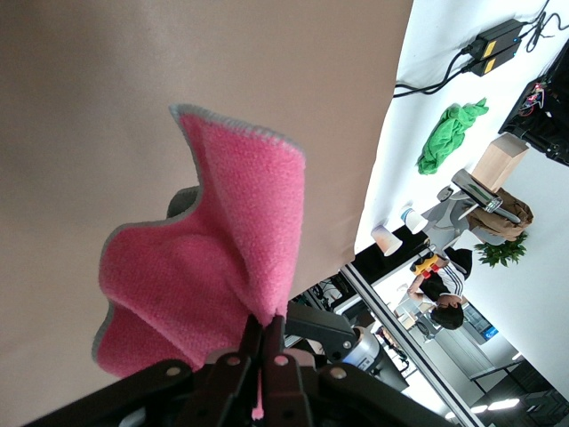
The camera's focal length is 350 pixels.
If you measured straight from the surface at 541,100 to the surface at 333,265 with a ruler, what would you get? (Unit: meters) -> ~0.900 meters
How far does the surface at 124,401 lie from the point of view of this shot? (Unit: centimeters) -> The surface at 124,401 sits about 9.5 centimeters away.
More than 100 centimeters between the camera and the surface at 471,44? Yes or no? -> no
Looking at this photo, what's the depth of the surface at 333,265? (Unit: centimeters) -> That's 119.2 centimeters.
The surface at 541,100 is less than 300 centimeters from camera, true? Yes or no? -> yes
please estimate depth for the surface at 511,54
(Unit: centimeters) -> Approximately 79.4 centimeters.
